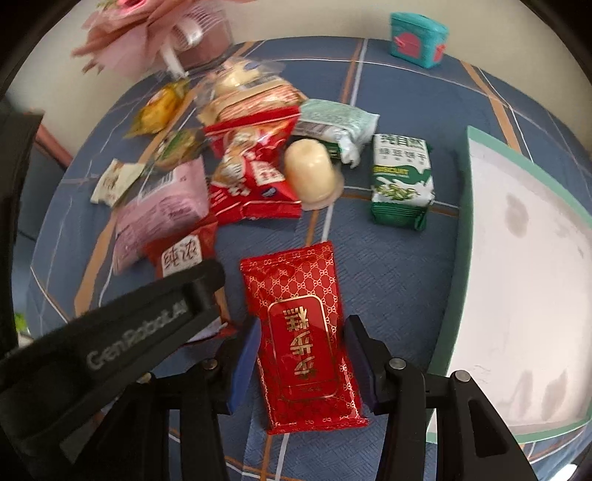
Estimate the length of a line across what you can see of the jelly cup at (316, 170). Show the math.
Physical span ≈ 3.1 cm
Edges: (290, 185), (332, 162)
Span in pixels = √((332 − 290)² + (185 − 162)²) = 48 px
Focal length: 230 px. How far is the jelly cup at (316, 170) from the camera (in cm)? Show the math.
Depth = focal length × physical span / span in pixels = 230 × 3.1 / 48 = 14.9 cm
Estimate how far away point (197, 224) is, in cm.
14.9
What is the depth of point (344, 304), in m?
0.135
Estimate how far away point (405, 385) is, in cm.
6.2
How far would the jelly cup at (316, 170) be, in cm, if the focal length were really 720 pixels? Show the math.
Depth = focal length × physical span / span in pixels = 720 × 3.1 / 48 = 46.5 cm
